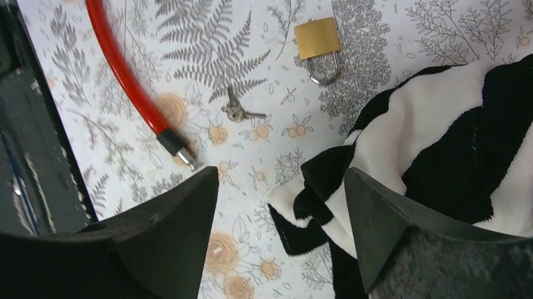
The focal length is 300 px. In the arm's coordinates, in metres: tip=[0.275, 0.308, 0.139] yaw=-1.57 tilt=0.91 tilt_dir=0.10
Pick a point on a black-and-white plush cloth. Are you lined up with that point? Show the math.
Black-and-white plush cloth: pixel (459, 138)
Spot straight below the gripper: (300, 159)
Error right in the image ≈ 0.103 m
Error up in the image ≈ 0.017 m
Image right, in the arm's axes = (cos(yaw), sin(yaw)) = (cos(-1.57), sin(-1.57)) = (0.001, -1.000)
Image up, in the arm's axes = (-sin(yaw), cos(yaw)) = (1.000, 0.001)
Move = error right * image right + error up * image up = 0.103 * (0.001, -1.000) + 0.017 * (1.000, 0.001) = (0.017, -0.103) m
New position = tip + move = (0.275, 0.308) + (0.017, -0.103) = (0.292, 0.205) m
Length of the move = sqrt(0.017^2 + (-0.103)^2) = 0.104 m
Lined up (within 0.02 m)? 0.104 >= 0.02, so no
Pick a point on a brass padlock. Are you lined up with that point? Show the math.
Brass padlock: pixel (317, 36)
Spot straight below the gripper: (300, 159)
Error right in the image ≈ 0.018 m
Error up in the image ≈ 0.111 m
Image right, in the arm's axes = (cos(yaw), sin(yaw)) = (cos(-1.57), sin(-1.57)) = (0.001, -1.000)
Image up, in the arm's axes = (-sin(yaw), cos(yaw)) = (1.000, 0.001)
Move = error right * image right + error up * image up = 0.018 * (0.001, -1.000) + 0.111 * (1.000, 0.001) = (0.111, -0.018) m
New position = tip + move = (0.275, 0.308) + (0.111, -0.018) = (0.386, 0.290) m
Length of the move = sqrt(0.111^2 + (-0.018)^2) = 0.112 m
Lined up (within 0.02 m)? 0.112 >= 0.02, so no
